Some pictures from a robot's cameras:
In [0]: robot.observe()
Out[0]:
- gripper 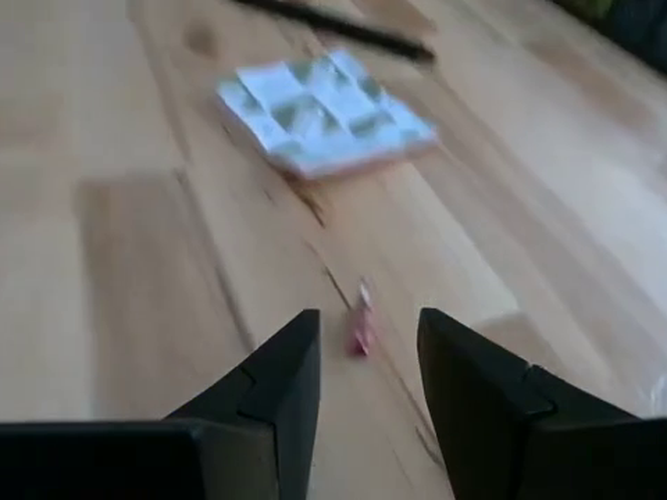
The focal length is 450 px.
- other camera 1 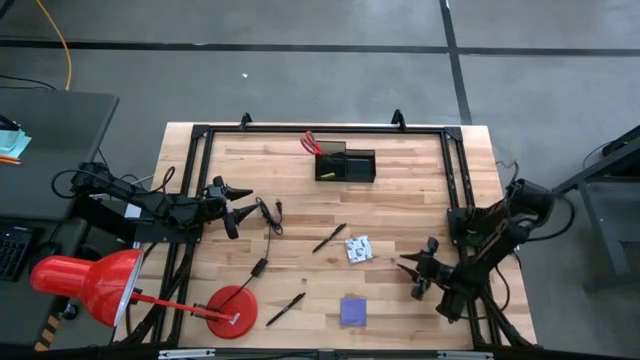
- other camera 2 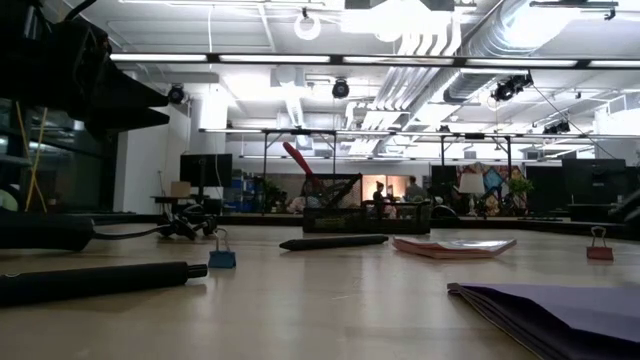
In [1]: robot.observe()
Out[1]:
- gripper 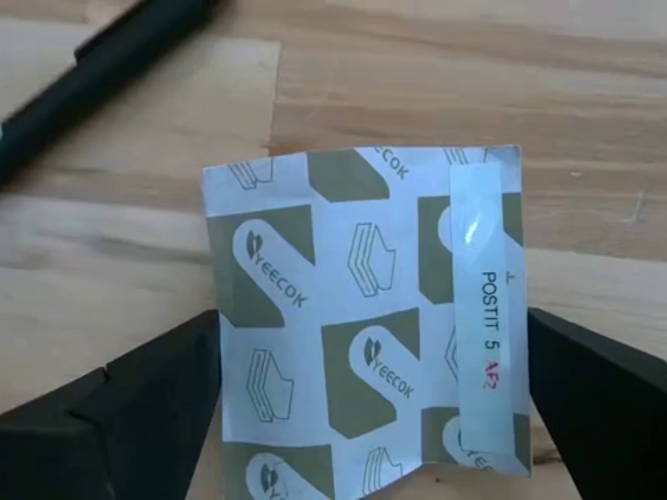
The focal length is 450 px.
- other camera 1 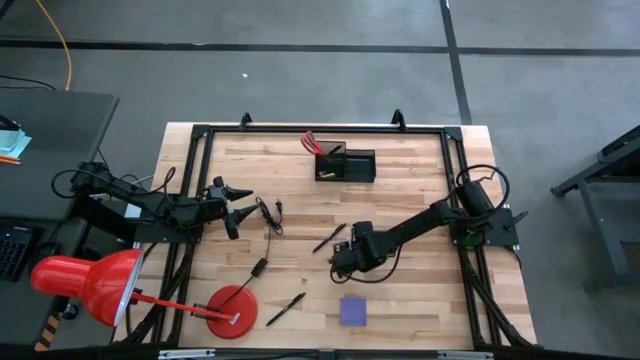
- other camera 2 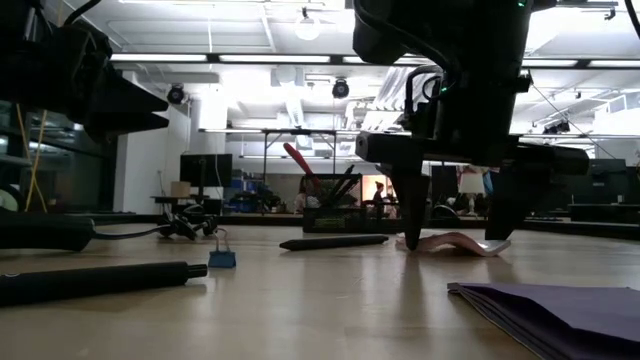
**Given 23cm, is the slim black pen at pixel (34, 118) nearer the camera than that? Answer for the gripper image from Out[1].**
Yes

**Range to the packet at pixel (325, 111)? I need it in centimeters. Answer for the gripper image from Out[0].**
20.6cm

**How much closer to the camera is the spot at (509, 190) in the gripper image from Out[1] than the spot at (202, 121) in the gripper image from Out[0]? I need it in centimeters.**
10.2cm

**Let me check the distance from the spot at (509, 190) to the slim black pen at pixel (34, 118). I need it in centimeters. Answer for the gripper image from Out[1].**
11.1cm

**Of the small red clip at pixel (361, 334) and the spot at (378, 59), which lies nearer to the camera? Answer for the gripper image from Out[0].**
The small red clip at pixel (361, 334)

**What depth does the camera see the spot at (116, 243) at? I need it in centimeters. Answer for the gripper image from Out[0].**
15.1cm

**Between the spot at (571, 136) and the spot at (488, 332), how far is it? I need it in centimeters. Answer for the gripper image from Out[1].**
5.2cm

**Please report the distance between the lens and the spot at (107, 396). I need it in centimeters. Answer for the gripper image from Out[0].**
11.8cm

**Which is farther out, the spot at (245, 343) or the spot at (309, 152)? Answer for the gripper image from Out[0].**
The spot at (309, 152)

